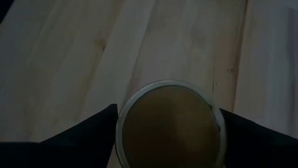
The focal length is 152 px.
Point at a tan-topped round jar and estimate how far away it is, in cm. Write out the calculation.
Location: (170, 126)
Opposite edges: (116, 123), (224, 123)
Size in pixels = 224 - 116 = 108 px
Real size ≈ 5.8 cm
Distance = focal length * real size / size in pixels = 152 * 5.8 / 108 = 8.2 cm
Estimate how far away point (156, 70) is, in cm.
19.9
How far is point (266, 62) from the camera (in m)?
0.209
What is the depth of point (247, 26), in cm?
22.1
